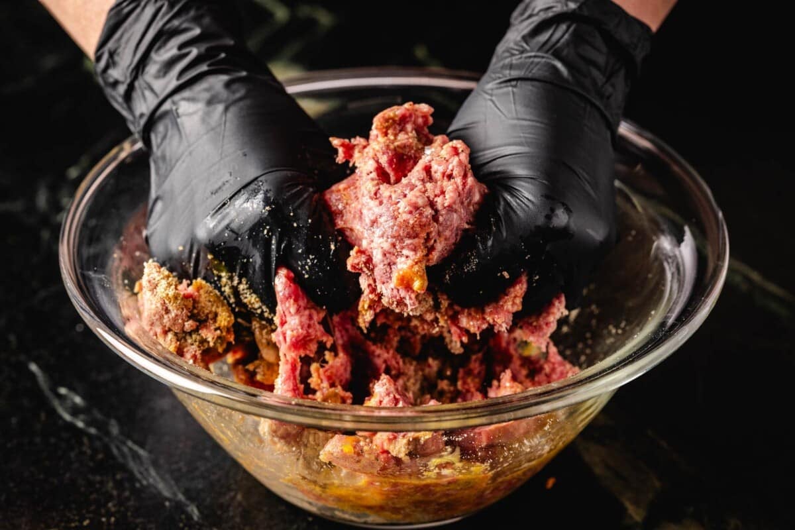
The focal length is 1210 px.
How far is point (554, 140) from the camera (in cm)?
53.8
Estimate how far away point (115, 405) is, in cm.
64.0
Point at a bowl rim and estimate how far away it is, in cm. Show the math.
Position in the image: (402, 415)
Edges: (78, 305), (717, 295)
Apparent size = √((717 - 78)² + (305 - 295)²) = 639 px
Real size ≈ 26.0 cm
Distance from the camera = focal length · real size / apparent size = 1210 · 26.0 / 639 = 49.2 cm
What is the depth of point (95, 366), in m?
0.665
